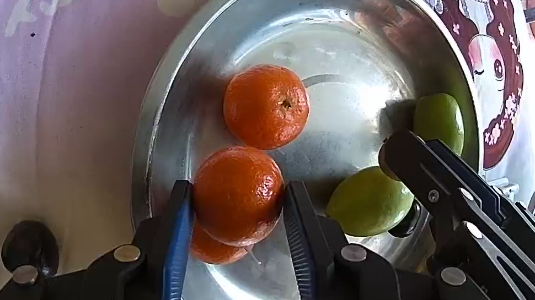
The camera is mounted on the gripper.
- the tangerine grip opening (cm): 3.2
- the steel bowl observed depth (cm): 18.9
